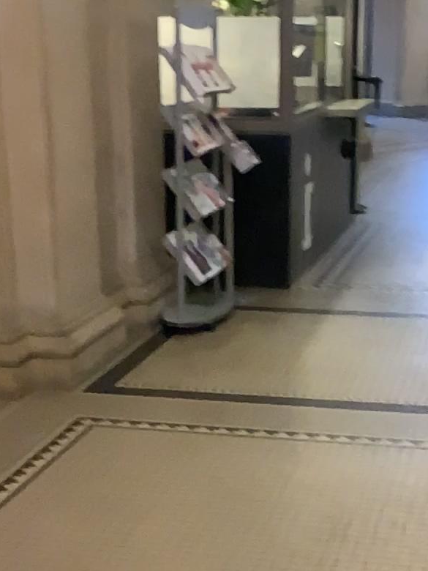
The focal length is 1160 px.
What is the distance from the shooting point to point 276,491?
3.89 meters

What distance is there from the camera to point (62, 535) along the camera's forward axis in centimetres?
355

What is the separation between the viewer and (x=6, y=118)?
494 centimetres

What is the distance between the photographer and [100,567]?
10.9ft

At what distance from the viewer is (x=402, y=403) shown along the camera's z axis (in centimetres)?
477

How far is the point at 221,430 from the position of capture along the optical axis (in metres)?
4.52
